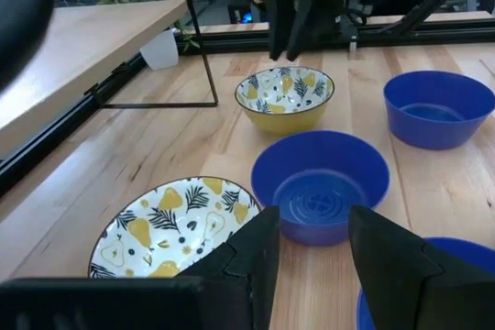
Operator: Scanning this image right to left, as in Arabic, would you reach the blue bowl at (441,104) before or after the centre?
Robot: before
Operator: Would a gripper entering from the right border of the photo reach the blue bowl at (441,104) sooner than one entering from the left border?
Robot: yes
